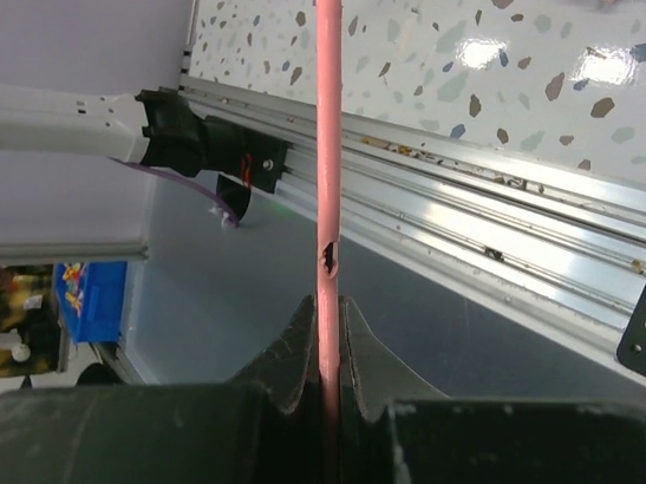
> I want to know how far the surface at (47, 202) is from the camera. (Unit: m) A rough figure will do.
It's roughly 0.78 meters from the lens.
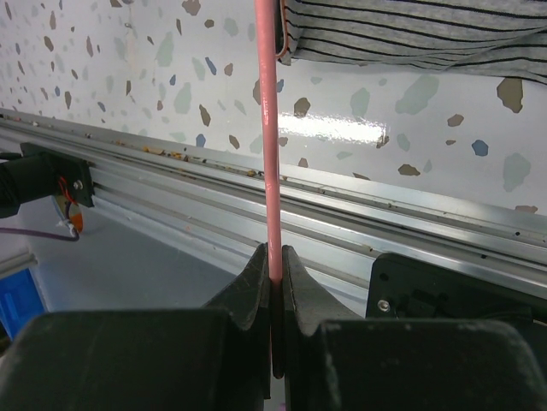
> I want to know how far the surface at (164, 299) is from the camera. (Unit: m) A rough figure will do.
It's roughly 0.46 meters from the lens.
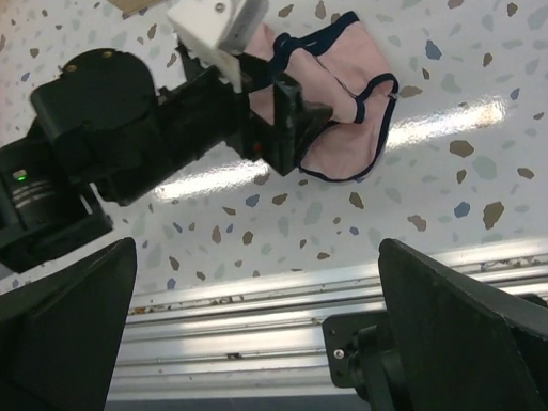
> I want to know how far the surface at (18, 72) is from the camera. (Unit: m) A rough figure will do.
It's roughly 0.61 meters from the lens.
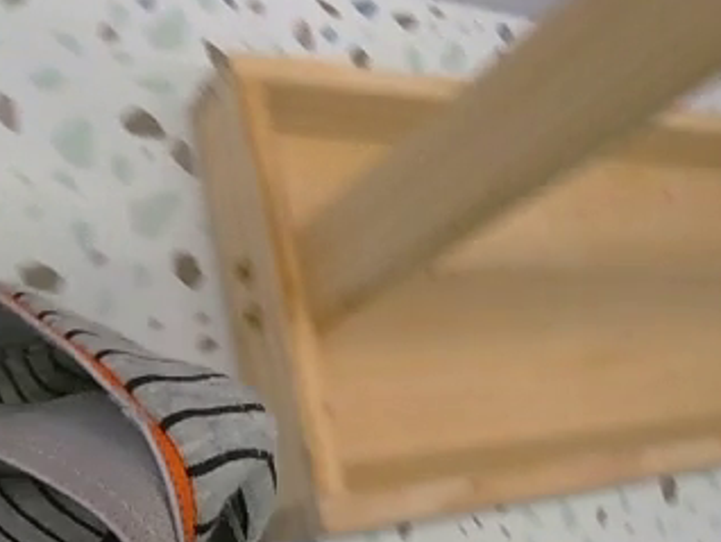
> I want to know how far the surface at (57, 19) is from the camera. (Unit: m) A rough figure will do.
It's roughly 0.46 meters from the lens.
